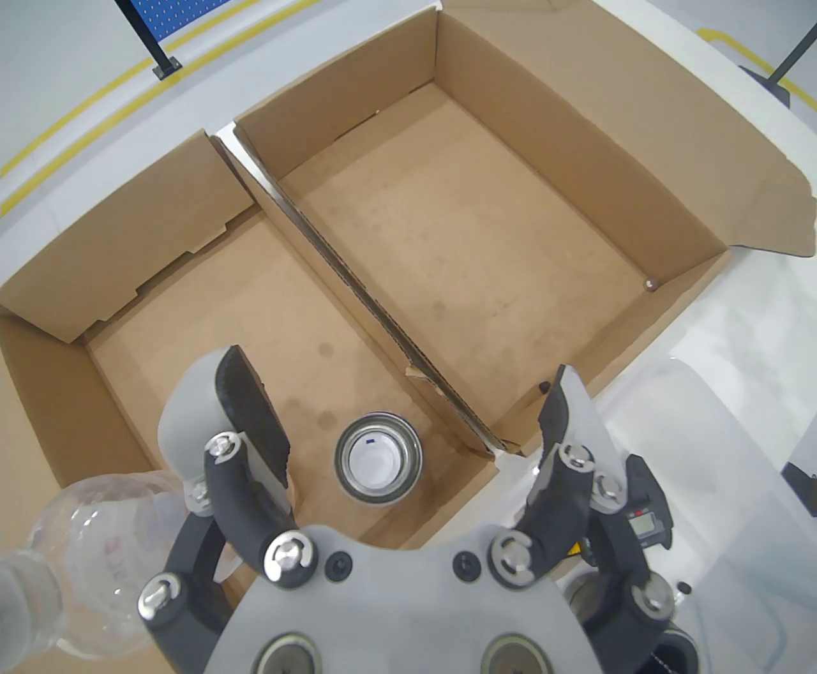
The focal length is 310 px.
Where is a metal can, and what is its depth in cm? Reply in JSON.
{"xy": [381, 476], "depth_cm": 13.7}
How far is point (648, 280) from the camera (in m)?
0.26
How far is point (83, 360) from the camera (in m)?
0.25
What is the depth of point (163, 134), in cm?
134.8
